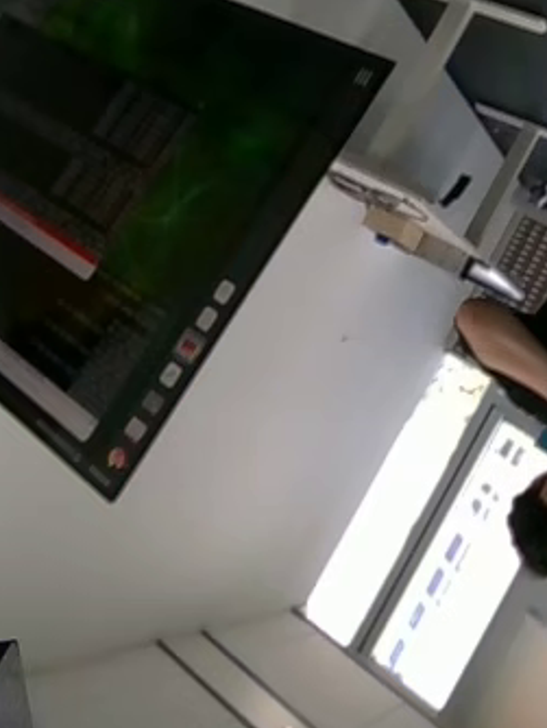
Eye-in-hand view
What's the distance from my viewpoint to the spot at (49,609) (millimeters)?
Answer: I'd estimate 2980 millimeters.
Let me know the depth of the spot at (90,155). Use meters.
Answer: The spot at (90,155) sits about 1.190 meters away.
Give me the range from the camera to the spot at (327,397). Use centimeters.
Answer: That's 391.9 centimeters.
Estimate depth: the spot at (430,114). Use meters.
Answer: I'd estimate 3.410 meters.
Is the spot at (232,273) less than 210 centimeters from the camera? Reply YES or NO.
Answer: YES
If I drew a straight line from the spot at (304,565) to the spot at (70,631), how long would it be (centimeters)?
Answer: Straight line: 165.3 centimeters.
